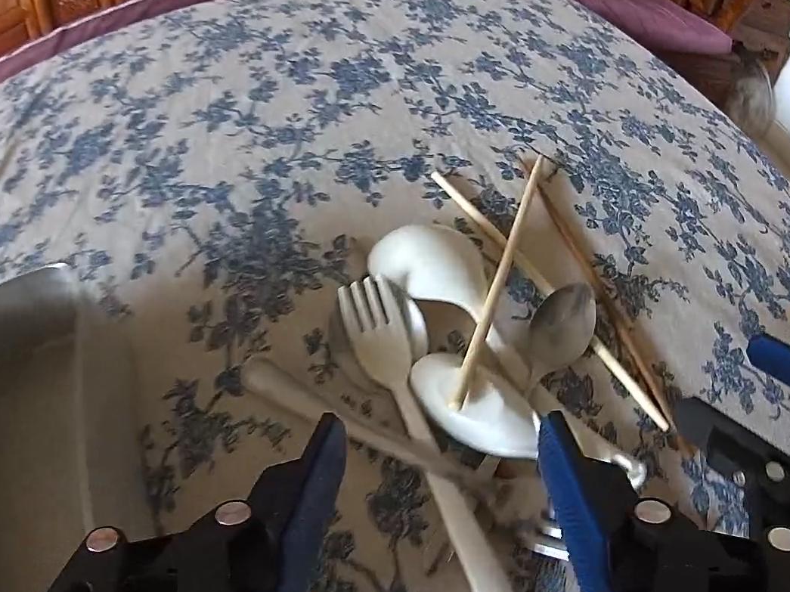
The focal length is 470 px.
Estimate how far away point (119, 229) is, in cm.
23.1
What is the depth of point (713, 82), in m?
0.968
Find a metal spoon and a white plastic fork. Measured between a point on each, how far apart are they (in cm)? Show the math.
Metal spoon: at (562, 326), depth ≈ 20.6 cm
White plastic fork: at (388, 356), depth ≈ 20.3 cm
Offset in the image plane ≈ 7.9 cm
Depth offset = 20.6 - 20.3 = 0.3 cm
Distance = sqrt(offset in the image plane^2 + depth offset^2) = sqrt(7.9^2 + 0.3^2) = 7.9 cm
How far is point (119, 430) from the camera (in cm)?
15.0
